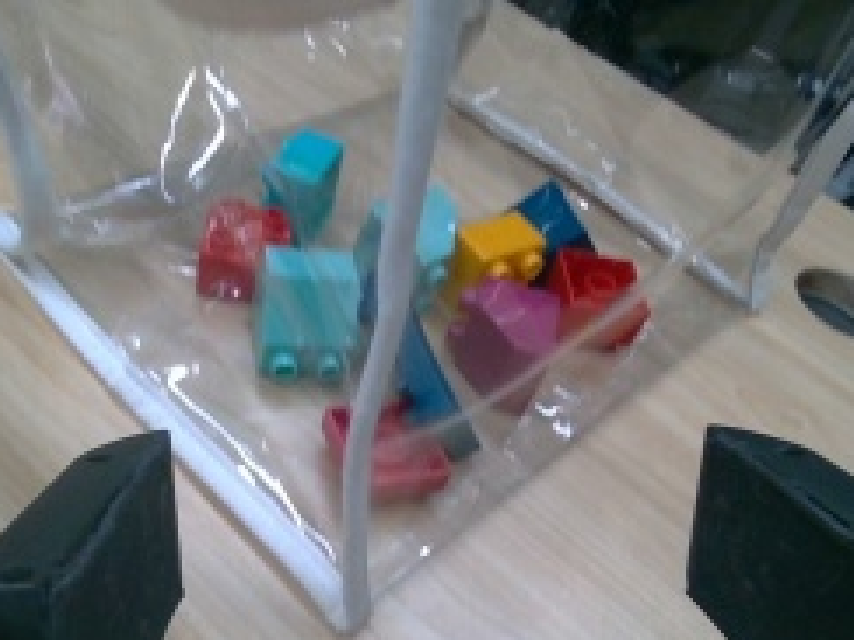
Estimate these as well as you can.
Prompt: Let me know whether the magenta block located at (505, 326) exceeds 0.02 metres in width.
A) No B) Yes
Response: B

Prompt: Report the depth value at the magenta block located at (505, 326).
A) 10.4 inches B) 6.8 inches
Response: A

